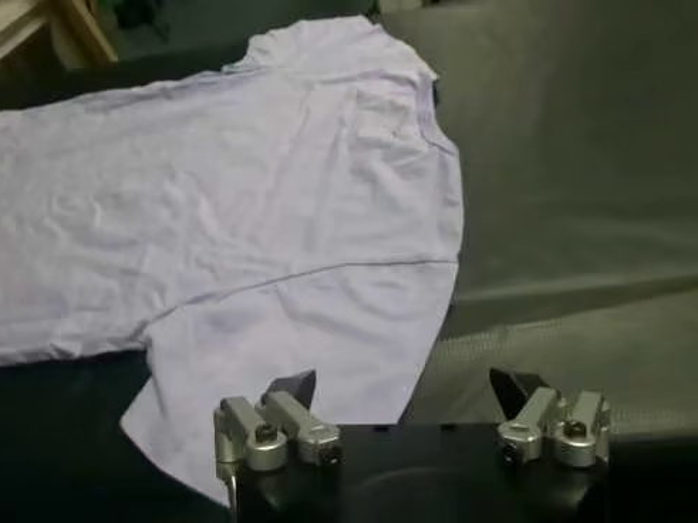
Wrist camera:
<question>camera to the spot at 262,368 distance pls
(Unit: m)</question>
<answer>about 0.294 meters</answer>
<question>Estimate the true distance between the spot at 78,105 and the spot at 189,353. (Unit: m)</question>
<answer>about 0.456 meters</answer>
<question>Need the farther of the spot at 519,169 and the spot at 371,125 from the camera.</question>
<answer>the spot at 371,125</answer>
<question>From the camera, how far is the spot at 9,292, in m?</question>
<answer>about 0.380 meters</answer>
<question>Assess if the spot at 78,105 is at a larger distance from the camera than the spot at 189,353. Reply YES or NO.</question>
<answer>YES</answer>
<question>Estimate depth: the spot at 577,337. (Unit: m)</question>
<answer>about 0.264 meters</answer>
